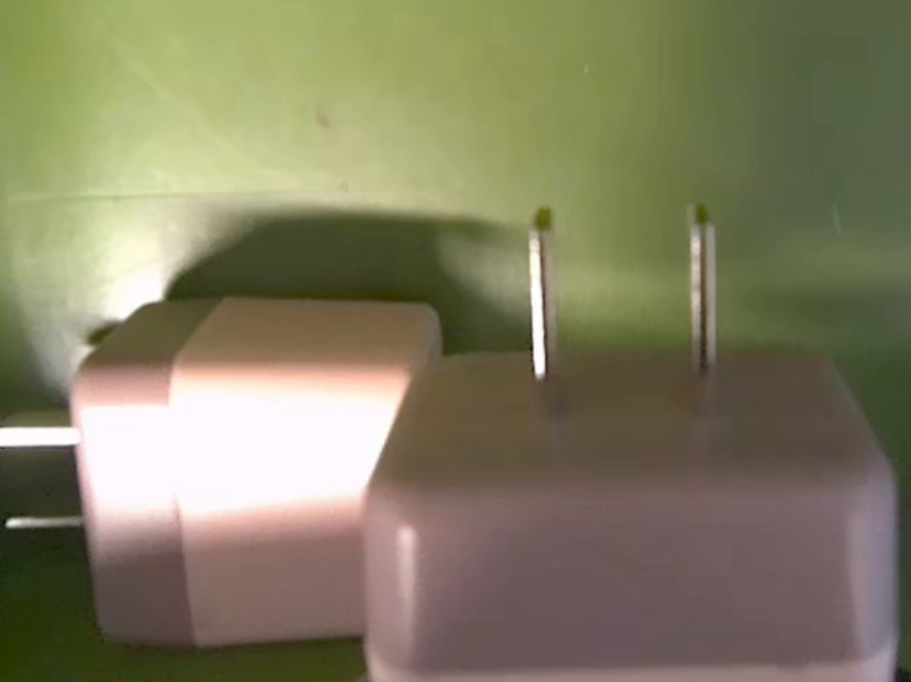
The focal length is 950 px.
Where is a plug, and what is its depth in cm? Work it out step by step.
Position in the image: (629, 521)
Endpoints: (366, 613), (894, 604)
Size in pixels = √((894 - 366)² + (613 - 604)²) = 528 px
Physical size ≈ 4.2 cm
Distance from the camera = focal length · physical size / size in pixels = 950 · 4.2 / 528 = 7.6 cm
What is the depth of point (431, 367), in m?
0.093
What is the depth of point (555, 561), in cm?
7.5
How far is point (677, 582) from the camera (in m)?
0.075
